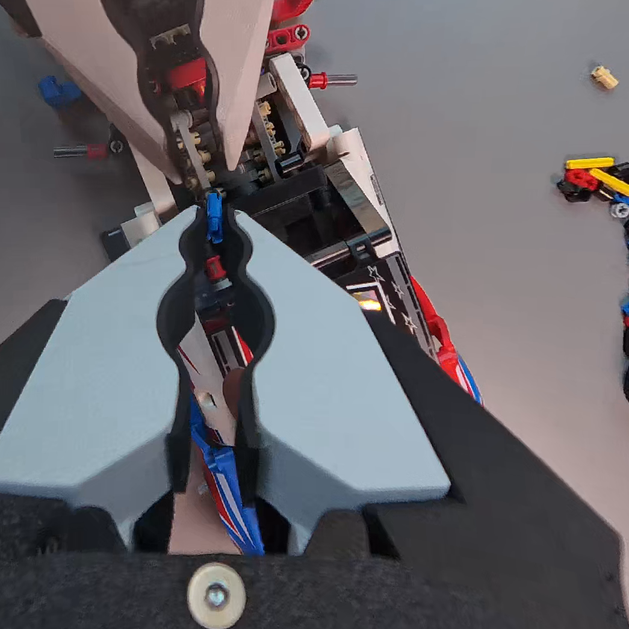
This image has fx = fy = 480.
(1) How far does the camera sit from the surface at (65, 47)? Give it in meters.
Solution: 0.111 meters
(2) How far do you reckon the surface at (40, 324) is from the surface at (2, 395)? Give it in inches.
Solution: 0.7 inches
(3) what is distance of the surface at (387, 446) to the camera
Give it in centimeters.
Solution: 7.5 centimeters
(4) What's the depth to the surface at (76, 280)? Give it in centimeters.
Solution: 20.4 centimeters
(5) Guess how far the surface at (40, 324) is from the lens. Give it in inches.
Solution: 3.2 inches
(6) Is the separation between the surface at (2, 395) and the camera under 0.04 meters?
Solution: No
